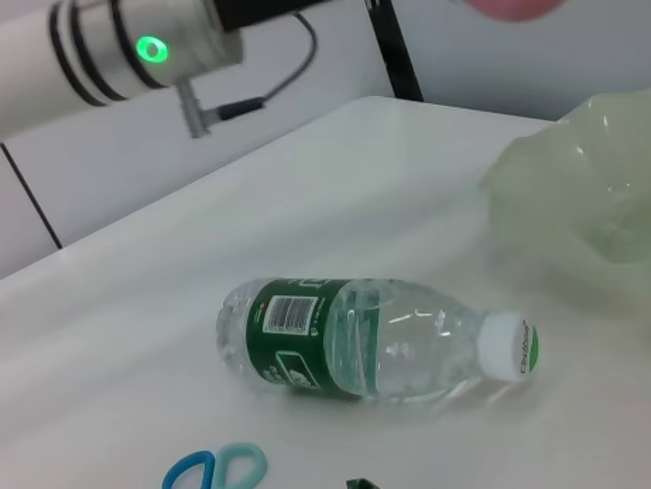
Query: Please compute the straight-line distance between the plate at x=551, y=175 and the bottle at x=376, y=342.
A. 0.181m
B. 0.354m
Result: A. 0.181m
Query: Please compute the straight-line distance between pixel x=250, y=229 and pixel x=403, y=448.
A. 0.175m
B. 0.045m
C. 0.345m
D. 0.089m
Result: C. 0.345m
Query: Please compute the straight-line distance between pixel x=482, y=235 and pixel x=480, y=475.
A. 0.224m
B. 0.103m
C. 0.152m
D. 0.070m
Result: A. 0.224m
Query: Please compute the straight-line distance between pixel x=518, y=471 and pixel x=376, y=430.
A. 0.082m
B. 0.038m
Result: A. 0.082m
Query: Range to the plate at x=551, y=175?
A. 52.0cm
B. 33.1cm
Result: A. 52.0cm
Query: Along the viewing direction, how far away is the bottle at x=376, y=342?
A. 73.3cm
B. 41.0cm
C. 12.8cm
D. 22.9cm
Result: B. 41.0cm
